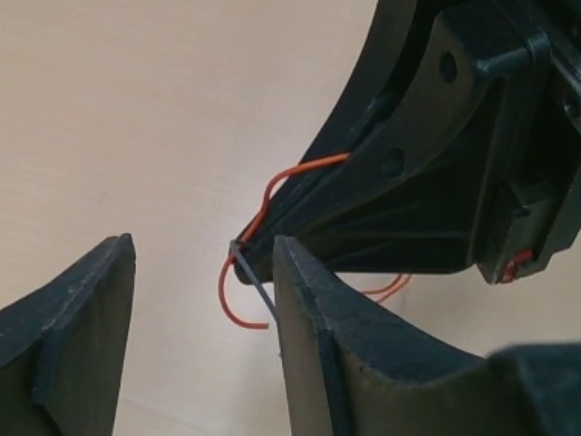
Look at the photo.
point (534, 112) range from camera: 15 cm.
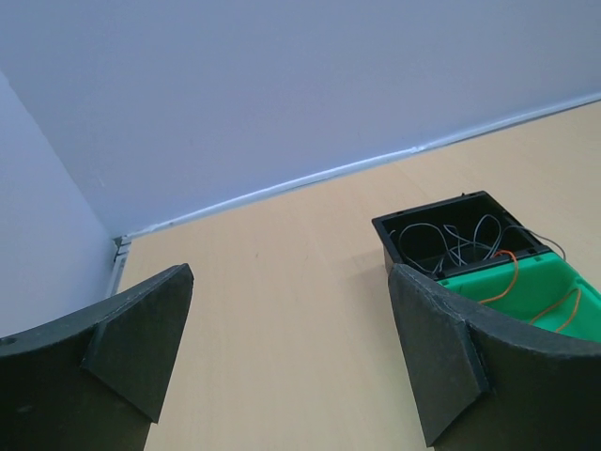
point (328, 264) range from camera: 50 cm.
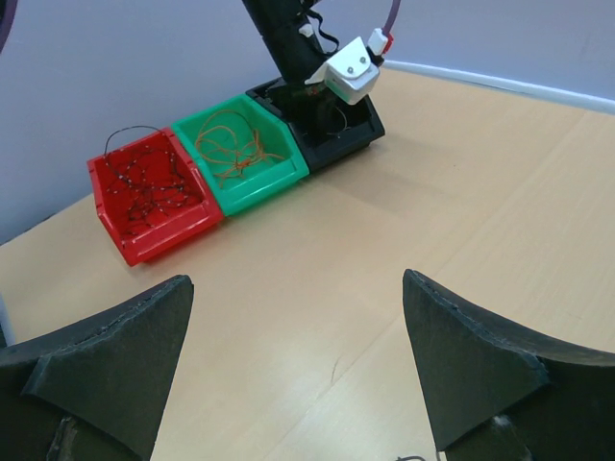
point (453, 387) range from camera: 10 cm.
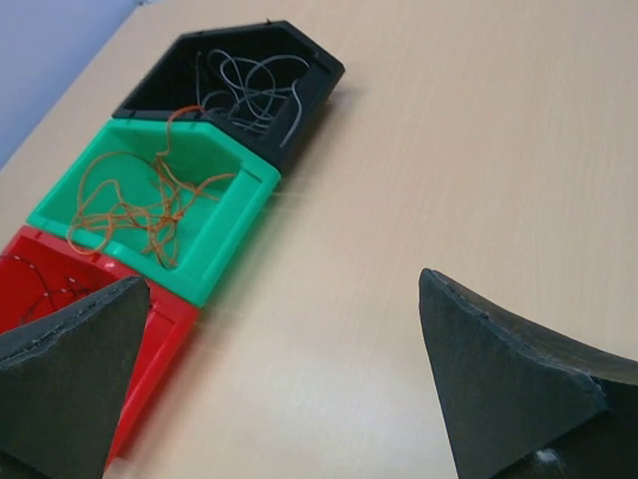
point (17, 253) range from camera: 37 cm.
